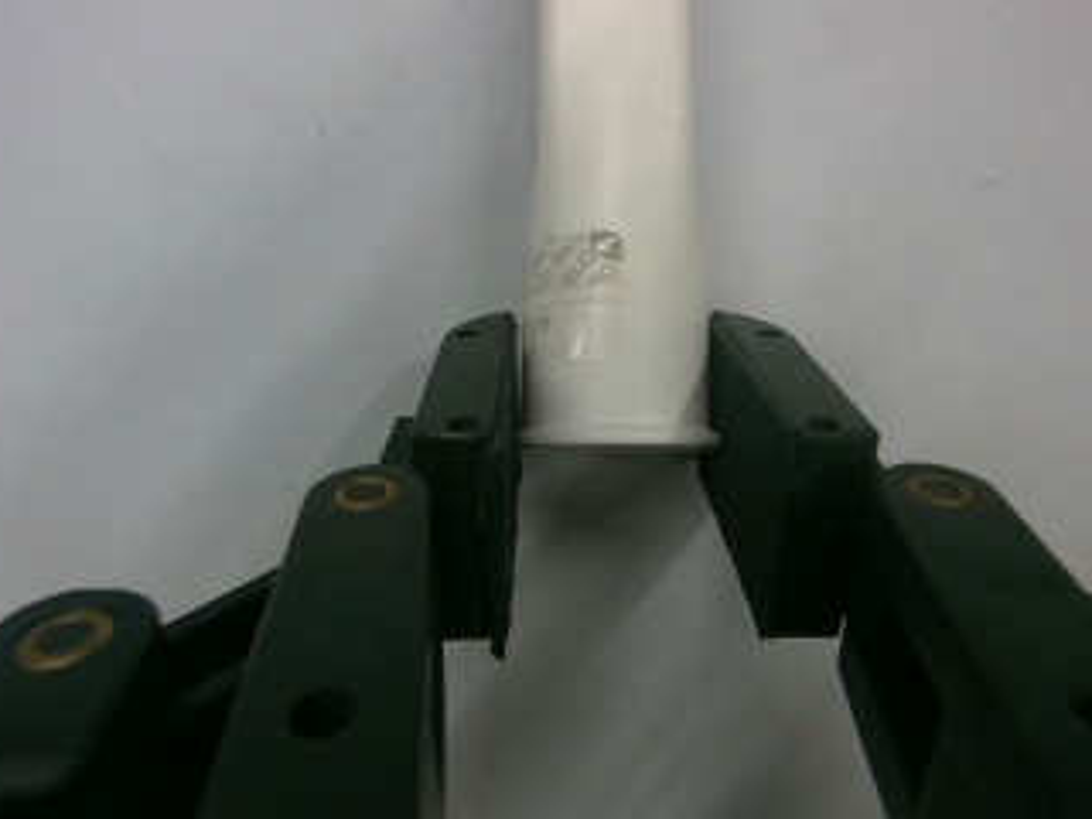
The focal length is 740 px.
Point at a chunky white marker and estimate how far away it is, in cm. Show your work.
Position in the image: (612, 220)
Endpoints: (530, 228), (697, 222)
Size in the image = √((697 - 530)² + (228 - 222)²) = 167 px
True size ≈ 1.9 cm
Depth = focal length · true size / size in the image = 740 · 1.9 / 167 = 8.4 cm
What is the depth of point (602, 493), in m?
0.110
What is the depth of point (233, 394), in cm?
11.0
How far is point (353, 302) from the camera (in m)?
0.111
